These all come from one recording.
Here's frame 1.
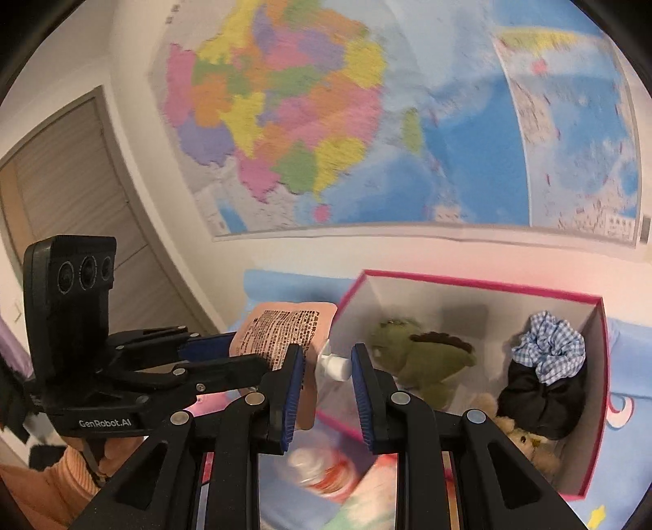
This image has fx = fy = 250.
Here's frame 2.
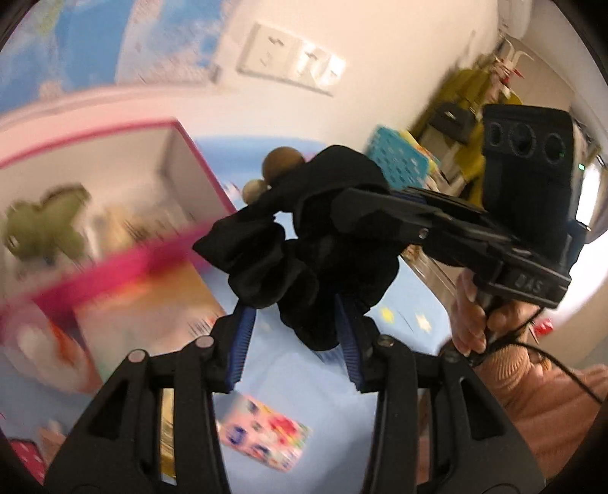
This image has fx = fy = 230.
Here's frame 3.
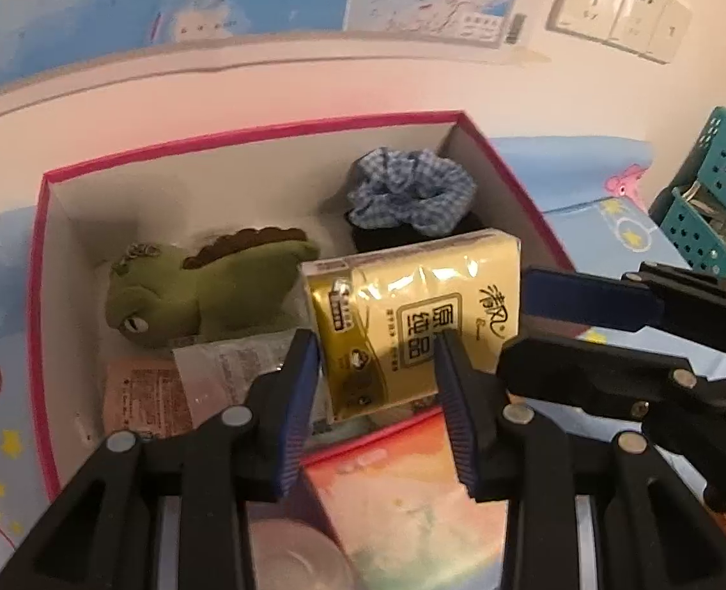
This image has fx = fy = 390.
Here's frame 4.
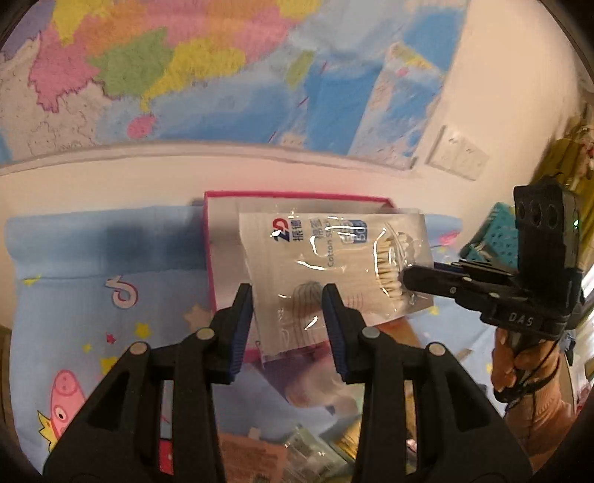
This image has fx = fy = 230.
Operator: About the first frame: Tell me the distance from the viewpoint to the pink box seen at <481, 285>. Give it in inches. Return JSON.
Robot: {"estimate_in": 8.5}
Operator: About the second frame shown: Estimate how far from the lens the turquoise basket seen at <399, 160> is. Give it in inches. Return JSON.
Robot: {"estimate_in": 28.0}
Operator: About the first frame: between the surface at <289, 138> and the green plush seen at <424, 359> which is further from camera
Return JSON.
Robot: {"estimate": "surface at <289, 138>"}
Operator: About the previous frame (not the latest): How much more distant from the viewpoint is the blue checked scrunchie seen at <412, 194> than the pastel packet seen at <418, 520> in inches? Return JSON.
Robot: {"estimate_in": 3.4}
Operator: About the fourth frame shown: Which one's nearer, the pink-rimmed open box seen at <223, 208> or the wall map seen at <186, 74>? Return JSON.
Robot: {"estimate": "wall map"}
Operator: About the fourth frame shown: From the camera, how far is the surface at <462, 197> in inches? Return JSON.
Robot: {"estimate_in": 19.0}
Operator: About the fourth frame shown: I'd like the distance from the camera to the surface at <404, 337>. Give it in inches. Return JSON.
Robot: {"estimate_in": 9.2}
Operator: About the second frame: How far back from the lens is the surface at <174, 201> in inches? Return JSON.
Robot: {"estimate_in": 11.6}
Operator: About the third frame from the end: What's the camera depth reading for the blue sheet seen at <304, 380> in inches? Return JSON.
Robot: {"estimate_in": 9.0}
